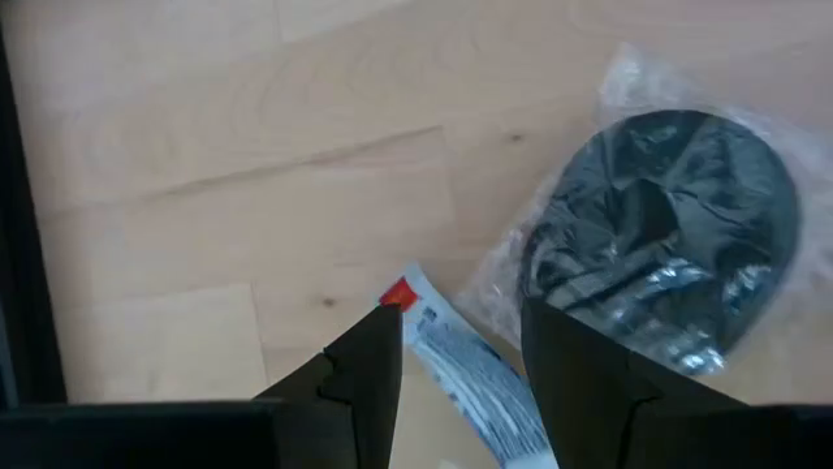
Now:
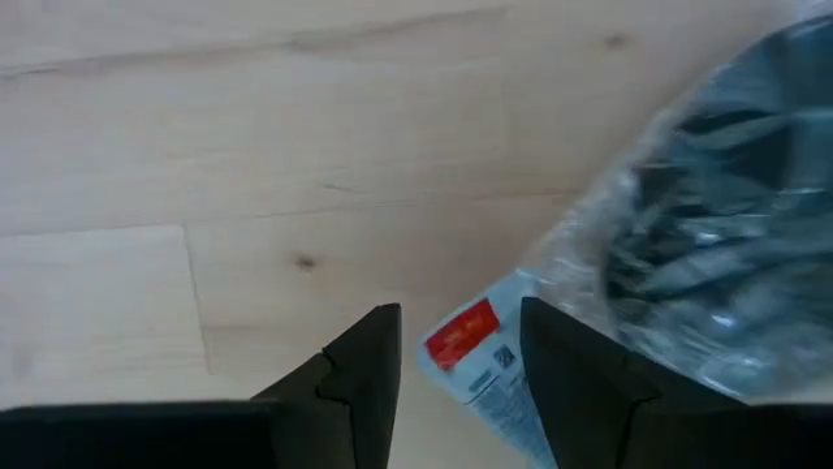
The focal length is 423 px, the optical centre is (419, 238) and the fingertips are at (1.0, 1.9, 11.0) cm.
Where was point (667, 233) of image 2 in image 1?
[551, 266]
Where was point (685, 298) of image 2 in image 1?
[573, 309]
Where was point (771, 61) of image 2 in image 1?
[597, 151]
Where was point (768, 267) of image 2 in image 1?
[621, 286]
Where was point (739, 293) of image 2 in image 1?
[606, 305]
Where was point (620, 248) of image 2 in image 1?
[524, 280]
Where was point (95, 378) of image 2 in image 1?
[196, 388]
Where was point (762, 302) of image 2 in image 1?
[621, 310]
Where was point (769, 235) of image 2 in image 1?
[618, 264]
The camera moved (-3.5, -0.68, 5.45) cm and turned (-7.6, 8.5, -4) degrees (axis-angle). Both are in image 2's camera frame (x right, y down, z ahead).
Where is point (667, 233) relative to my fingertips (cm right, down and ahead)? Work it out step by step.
Same point in image 1: (551, 266)
Lens distortion: small
Without the rotation = (551, 266) rotated by (7.6, -8.5, 4) degrees = (484, 216)
Shift in x = 484 - 667 = -183 px
Pixels from centre = 484 - 419 = 65 px
Depth = (focal length × move right - pixels from centre × move ahead) / shift = (423 × (-3.5) - 65 × 5.45) / (-183) = (-1480.5 - 354.25) / (-183) = -1834.75 / (-183) = 10.0 cm
Right of the camera = (x - centre x) × depth / focal length = (667 - 419) × 10.0 / 423 = 5.9 cm
Down from the camera = (y - centre y) × depth / focal length = (233 - 238) × 10.0 / 423 = -0.1 cm
From the fingertips = (right, down, depth) - fingertips = (5.9, -0.1, 10.0) - (1.0, 1.9, 11.0) = (4.9, -2.0, -1.0) cm
Between the fingers? no
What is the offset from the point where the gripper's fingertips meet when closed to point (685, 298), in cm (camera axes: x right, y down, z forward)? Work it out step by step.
Same point in image 1: (573, 309)
Lens distortion: small
Without the rotation = (573, 309) rotated by (7.6, -8.5, 4) degrees = (500, 258)
Shift in x = 500 - 685 = -185 px
Pixels from centre = 500 - 419 = 81 px
Depth = (focal length × move right - pixels from centre × move ahead) / shift = (423 × (-3.5) - 81 × 5.45) / (-185) = (-1480.5 - 441.45) / (-185) = -1921.95 / (-185) = 10.4 cm
Right of the camera = (x - centre x) × depth / focal length = (685 - 419) × 10.4 / 423 = 6.5 cm
Down from the camera = (y - centre y) × depth / focal length = (298 - 238) × 10.4 / 423 = 1.5 cm
From the fingertips = (right, down, depth) - fingertips = (6.5, 1.5, 10.4) - (1.0, 1.9, 11.0) = (5.5, -0.4, -0.6) cm
Between the fingers? no
